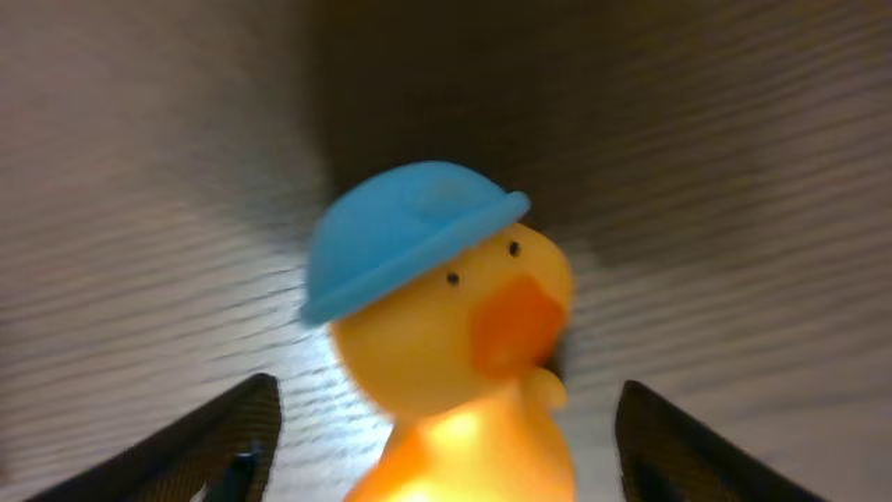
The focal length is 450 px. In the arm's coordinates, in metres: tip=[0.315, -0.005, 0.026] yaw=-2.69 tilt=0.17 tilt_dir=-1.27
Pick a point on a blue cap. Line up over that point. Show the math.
Blue cap: pixel (428, 208)
Going straight down, the gripper lands at: (440, 415)
Gap right in the picture ≈ -0.002 m
Gap up in the picture ≈ 0.044 m
Picture right, in the arm's axes = (cos(yaw), sin(yaw)) = (cos(-2.69), sin(-2.69)) = (-0.900, -0.436)
Picture up, in the arm's axes = (-sin(yaw), cos(yaw)) = (0.436, -0.900)
Move = gap right × picture right + gap up × picture up = -0.002 × (-0.900, -0.436) + 0.044 × (0.436, -0.900) = (0.021, -0.039) m
Target = tip + move = (0.315, -0.005) + (0.021, -0.039) = (0.336, -0.044) m
Length of the move = √(0.021² + (-0.039)²) = 0.044 m
Lined up already (within 0.02 m)? 0.044 ≥ 0.02, so no
